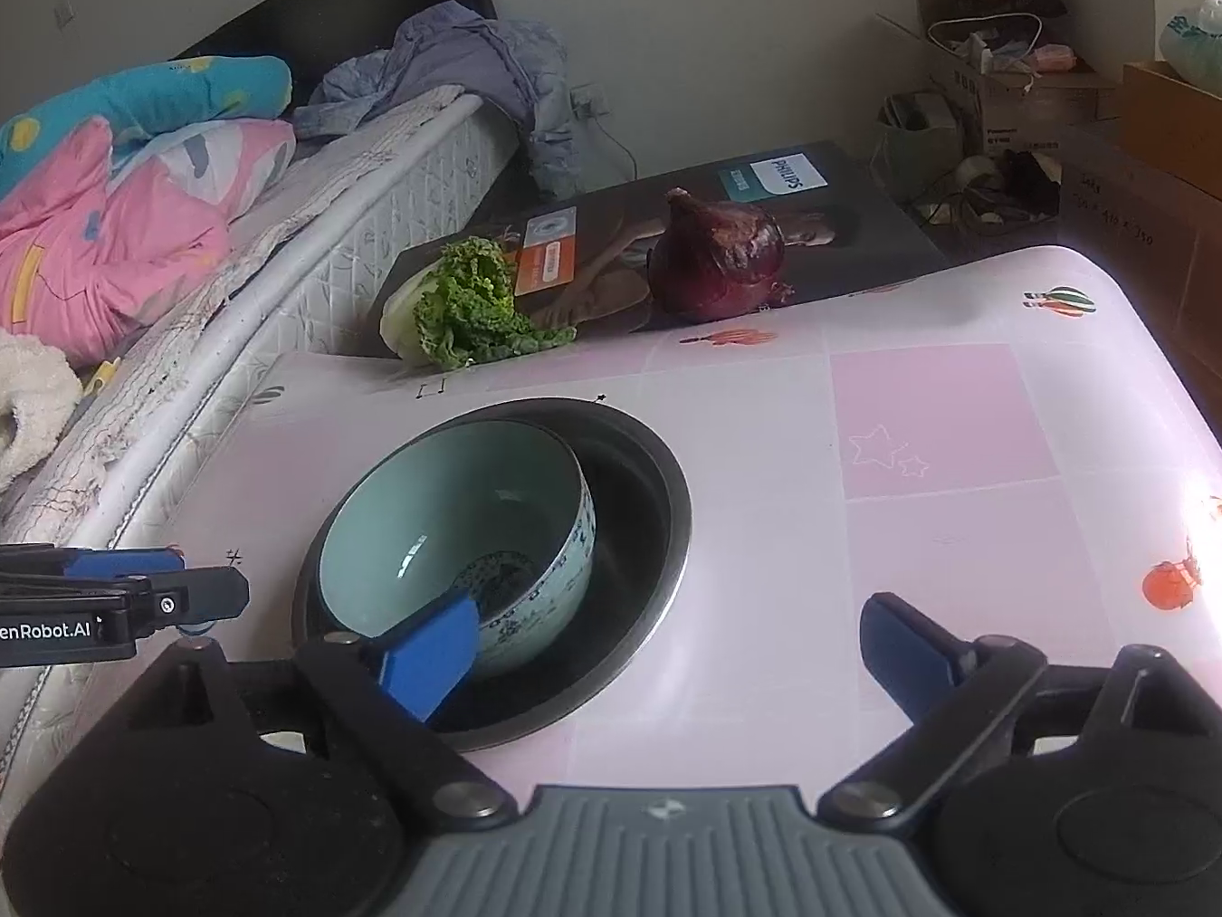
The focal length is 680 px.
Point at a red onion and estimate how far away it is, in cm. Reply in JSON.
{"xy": [721, 258], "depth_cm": 43.9}
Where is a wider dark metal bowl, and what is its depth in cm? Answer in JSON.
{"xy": [649, 507], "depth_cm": 25.4}
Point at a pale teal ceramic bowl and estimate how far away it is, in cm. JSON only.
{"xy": [441, 525], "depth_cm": 29.1}
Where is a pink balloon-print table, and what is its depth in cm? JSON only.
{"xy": [930, 434], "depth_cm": 30.0}
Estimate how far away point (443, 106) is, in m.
1.081
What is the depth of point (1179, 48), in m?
0.550
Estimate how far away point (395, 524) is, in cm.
28.0
